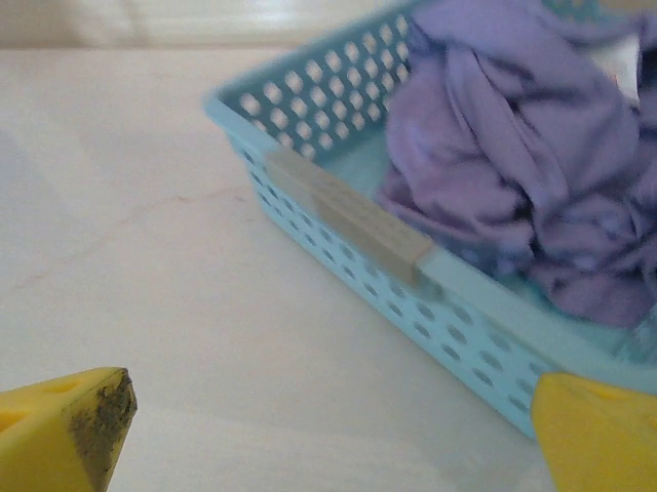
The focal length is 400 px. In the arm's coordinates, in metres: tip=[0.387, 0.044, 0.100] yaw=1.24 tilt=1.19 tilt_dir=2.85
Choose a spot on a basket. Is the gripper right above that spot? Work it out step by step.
Basket: at (304, 117)
Where the gripper would land: (350, 474)
Offset right in the image ≈ -0.020 m
Offset up in the image ≈ 0.180 m
Image right, in the arm's axes = (cos(yaw), sin(yaw)) = (cos(1.24), sin(1.24)) = (0.325, 0.946)
Image up, in the arm's axes = (-sin(yaw), cos(yaw)) = (-0.946, 0.325)
Move = offset right · image right + offset up · image up = -0.020 · (0.325, 0.946) + 0.180 · (-0.946, 0.325) = (-0.177, 0.040) m
New position = tip + move = (0.387, 0.044) + (-0.177, 0.040) = (0.210, 0.084) m
Length of the move = √((-0.177)² + 0.040²) = 0.181 m
Lined up (within 0.02 m)? 0.181 ≥ 0.02, so no
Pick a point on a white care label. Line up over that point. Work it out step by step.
White care label: at (617, 58)
Where the gripper would land: (350, 474)
Offset right in the image ≈ 0.145 m
Offset up in the image ≈ 0.169 m
Image right, in the arm's axes = (cos(yaw), sin(yaw)) = (cos(1.24), sin(1.24)) = (0.325, 0.946)
Image up, in the arm's axes = (-sin(yaw), cos(yaw)) = (-0.946, 0.325)
Move = offset right · image right + offset up · image up = 0.145 · (0.325, 0.946) + 0.169 · (-0.946, 0.325) = (-0.113, 0.192) m
New position = tip + move = (0.387, 0.044) + (-0.113, 0.192) = (0.274, 0.236) m
Length of the move = √((-0.113)² + 0.192²) = 0.223 m
Lined up before moving (within 0.02 m)? 0.223 ≥ 0.02, so no
